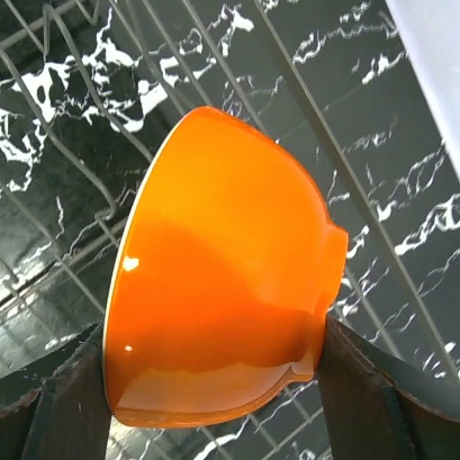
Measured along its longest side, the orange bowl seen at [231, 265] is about 0.089 metres.
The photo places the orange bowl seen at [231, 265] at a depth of 0.111 metres.
